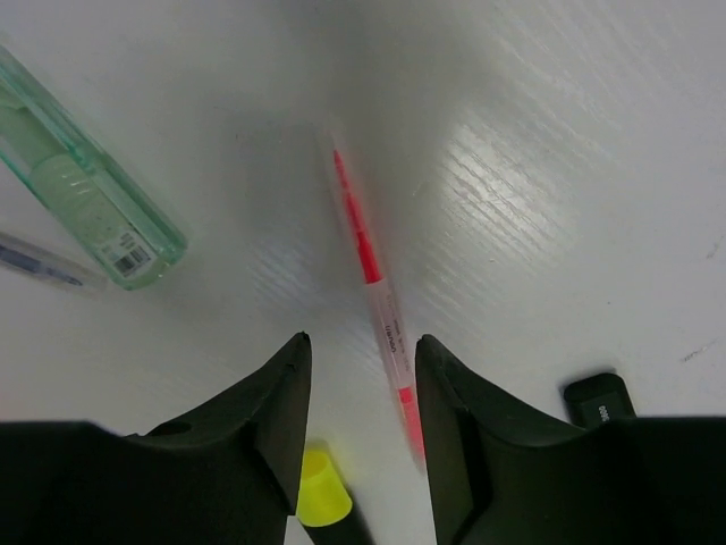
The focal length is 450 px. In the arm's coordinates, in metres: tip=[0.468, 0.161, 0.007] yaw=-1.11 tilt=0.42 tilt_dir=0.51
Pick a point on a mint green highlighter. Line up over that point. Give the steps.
Mint green highlighter: pixel (66, 170)
Where the gripper would land: (364, 307)
Gap right in the picture ≈ -0.092 m
Gap up in the picture ≈ 0.055 m
Picture right, in the arm's axes = (cos(yaw), sin(yaw)) = (cos(-1.11), sin(-1.11)) = (0.445, -0.896)
Picture up, in the arm's axes = (-sin(yaw), cos(yaw)) = (0.896, 0.445)
Move = gap right × picture right + gap up × picture up = -0.092 × (0.445, -0.896) + 0.055 × (0.896, 0.445) = (0.008, 0.107) m
Target = tip + move = (0.468, 0.161) + (0.008, 0.107) = (0.476, 0.268) m
Distance to move = √(0.008² + 0.107²) = 0.107 m
Already lined up (within 0.02 m)? 0.107 ≥ 0.02, so no
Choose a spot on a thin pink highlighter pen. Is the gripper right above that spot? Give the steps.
Thin pink highlighter pen: pixel (397, 358)
Where the gripper would land: (364, 307)
Gap right in the picture ≈ 0.013 m
Gap up in the picture ≈ -0.022 m
Picture right, in the arm's axes = (cos(yaw), sin(yaw)) = (cos(-1.11), sin(-1.11)) = (0.445, -0.896)
Picture up, in the arm's axes = (-sin(yaw), cos(yaw)) = (0.896, 0.445)
Move = gap right × picture right + gap up × picture up = 0.013 × (0.445, -0.896) + (-0.022) × (0.896, 0.445) = (-0.014, -0.021) m
Target = tip + move = (0.468, 0.161) + (-0.014, -0.021) = (0.454, 0.140) m
Distance to move = √((-0.014)² + (-0.021)²) = 0.025 m
Lined up (within 0.02 m)? 0.025 ≥ 0.02, so no
